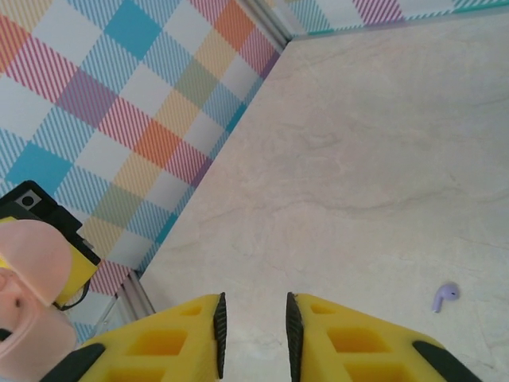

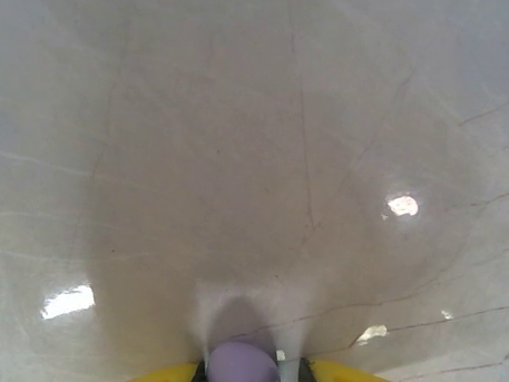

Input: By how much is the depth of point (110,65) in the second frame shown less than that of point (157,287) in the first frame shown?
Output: 62.4 cm
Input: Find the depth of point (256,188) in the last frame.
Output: About 7.1 cm
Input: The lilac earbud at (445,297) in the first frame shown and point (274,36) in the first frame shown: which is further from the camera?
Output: Point (274,36) in the first frame shown
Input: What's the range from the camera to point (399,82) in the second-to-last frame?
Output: About 49.8 cm
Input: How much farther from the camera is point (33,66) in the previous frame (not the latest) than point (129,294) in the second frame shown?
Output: 49.6 cm
